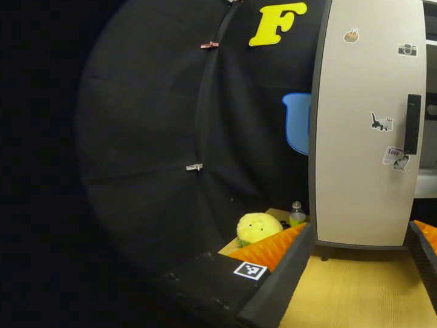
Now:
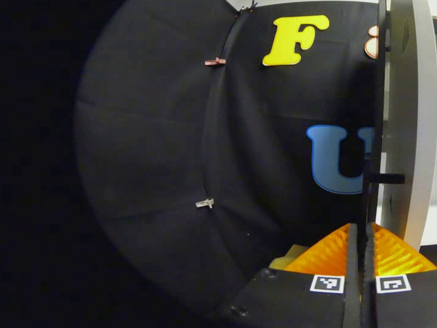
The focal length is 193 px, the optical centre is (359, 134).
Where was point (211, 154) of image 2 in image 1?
[205, 121]
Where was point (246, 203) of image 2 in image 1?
[232, 162]
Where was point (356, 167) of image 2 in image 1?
hidden
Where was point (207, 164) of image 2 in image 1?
[200, 131]
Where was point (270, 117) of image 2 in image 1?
[255, 88]
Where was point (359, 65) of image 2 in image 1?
hidden
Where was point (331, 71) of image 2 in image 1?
[304, 51]
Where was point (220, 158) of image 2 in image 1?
[212, 124]
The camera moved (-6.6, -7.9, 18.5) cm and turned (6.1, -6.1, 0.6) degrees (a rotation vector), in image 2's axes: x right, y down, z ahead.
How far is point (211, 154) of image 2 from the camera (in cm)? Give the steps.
In image 1: (205, 121)
Lens distortion: too large to triangulate
Depth ~ 65.6 cm
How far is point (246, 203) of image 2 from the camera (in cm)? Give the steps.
In image 1: (232, 162)
Lens distortion: too large to triangulate
Depth ~ 67.0 cm
